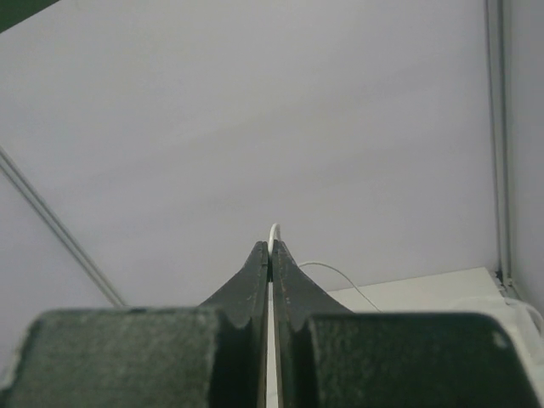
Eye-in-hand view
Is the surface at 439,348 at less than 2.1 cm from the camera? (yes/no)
no

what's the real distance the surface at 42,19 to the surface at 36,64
102 mm

